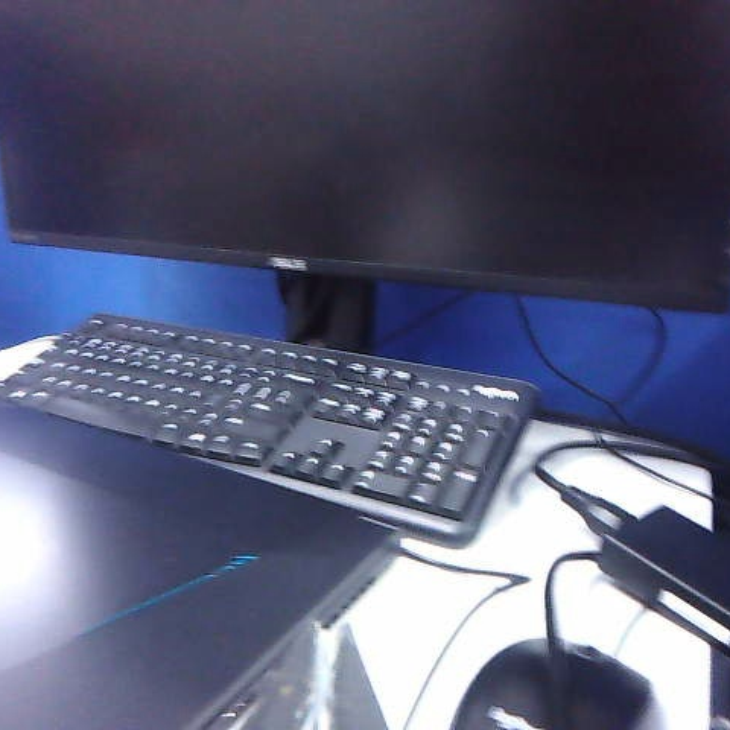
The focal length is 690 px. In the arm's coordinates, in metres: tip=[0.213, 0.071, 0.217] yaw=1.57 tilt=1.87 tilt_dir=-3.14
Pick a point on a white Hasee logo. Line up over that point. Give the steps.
White Hasee logo: pixel (496, 394)
Going straight down, the gripper lands: below the picture
Offset right in the picture ≈ 0.079 m
Offset up in the picture ≈ 0.387 m
Picture right, in the arm's axes = (cos(yaw), sin(yaw)) = (cos(1.57), sin(1.57)) = (0.001, 1.000)
Picture up, in the arm's axes = (-sin(yaw), cos(yaw)) = (-1.000, 0.001)
Move = offset right * picture right + offset up * picture up = 0.079 * (0.001, 1.000) + 0.387 * (-1.000, 0.001) = (-0.387, 0.079) m
New position = tip + move = (0.213, 0.071) + (-0.387, 0.079) = (-0.174, 0.150) m
Distance to move = sqrt((-0.387)^2 + 0.079^2) = 0.395 m
Lined up already (within 0.02 m)? 0.395 >= 0.02, so no
